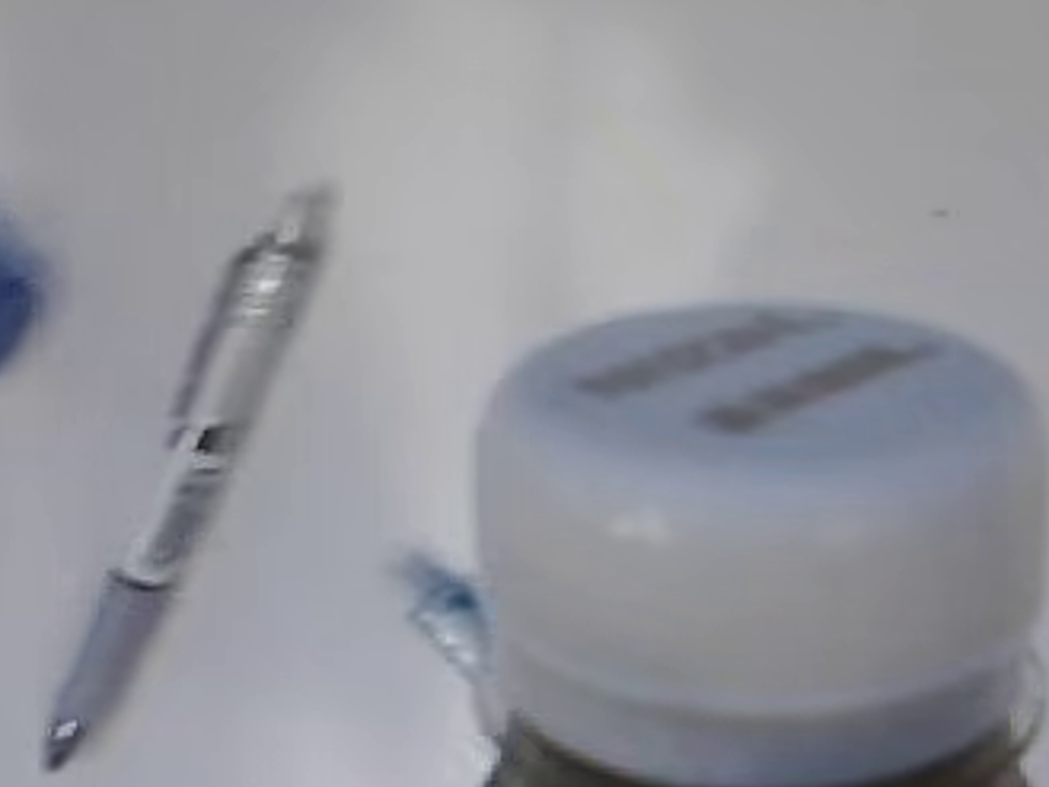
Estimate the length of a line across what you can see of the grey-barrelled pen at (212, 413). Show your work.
Physical size ≈ 14.5 cm
Endpoints: (65, 762), (306, 193)
Size in the image = √((306 − 65)² + (762 − 193)²) = 618 px
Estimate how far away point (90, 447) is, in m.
0.35
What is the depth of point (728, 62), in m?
0.30
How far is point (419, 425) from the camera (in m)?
0.33
